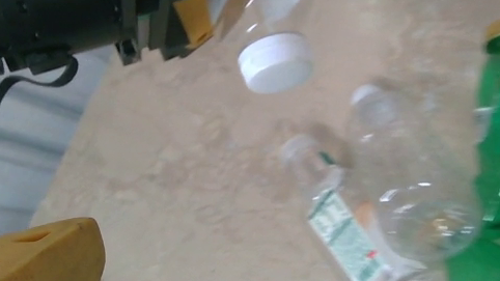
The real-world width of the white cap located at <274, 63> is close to 1.5 in.
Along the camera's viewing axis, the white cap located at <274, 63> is 7.9 in out.
